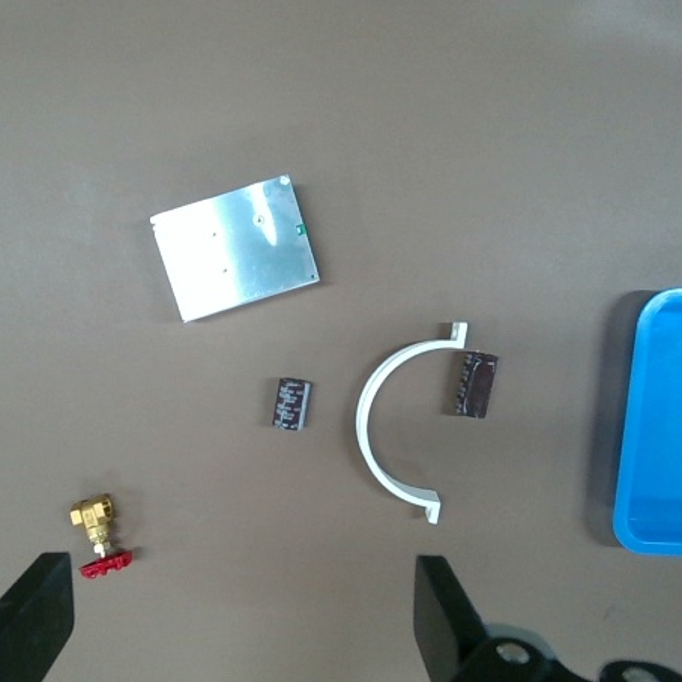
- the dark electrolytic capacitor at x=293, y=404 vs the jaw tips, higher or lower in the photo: Higher.
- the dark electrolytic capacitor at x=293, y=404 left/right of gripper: Right.
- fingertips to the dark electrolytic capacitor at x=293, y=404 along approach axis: 15 inches.
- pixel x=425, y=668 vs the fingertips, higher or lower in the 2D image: Lower.
